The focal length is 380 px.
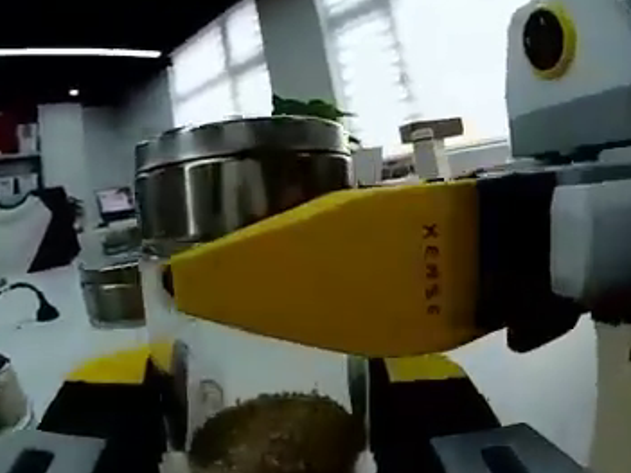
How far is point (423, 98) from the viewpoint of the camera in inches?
90.16

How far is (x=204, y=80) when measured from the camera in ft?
11.93

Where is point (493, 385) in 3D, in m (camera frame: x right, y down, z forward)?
(0.112, 0.096, 0.205)

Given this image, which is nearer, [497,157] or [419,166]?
[419,166]

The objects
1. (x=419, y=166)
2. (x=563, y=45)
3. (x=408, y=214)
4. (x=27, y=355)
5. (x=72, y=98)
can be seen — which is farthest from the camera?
(x=72, y=98)

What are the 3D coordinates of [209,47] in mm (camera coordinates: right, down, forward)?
(-1087, -1962, 3476)

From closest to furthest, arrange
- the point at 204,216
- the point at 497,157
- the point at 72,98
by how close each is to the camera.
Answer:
the point at 204,216 < the point at 497,157 < the point at 72,98

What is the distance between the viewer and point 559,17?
0.09 metres

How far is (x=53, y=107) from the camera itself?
4.04 meters

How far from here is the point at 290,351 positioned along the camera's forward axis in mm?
83

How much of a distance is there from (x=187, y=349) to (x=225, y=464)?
33 mm

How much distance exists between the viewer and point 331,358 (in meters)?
0.09

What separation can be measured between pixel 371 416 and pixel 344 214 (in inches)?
2.73

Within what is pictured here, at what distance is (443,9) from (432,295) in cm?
256.0

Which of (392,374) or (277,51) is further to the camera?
(277,51)

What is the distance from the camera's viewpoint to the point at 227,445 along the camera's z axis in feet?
0.27

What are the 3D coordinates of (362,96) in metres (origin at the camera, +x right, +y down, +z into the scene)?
(0.352, -0.990, 2.560)

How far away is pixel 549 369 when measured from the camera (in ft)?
0.65

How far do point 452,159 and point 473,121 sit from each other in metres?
0.28

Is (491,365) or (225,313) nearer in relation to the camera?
(225,313)

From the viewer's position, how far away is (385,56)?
7.750ft

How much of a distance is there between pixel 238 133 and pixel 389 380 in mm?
72

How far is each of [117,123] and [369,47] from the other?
4.05m
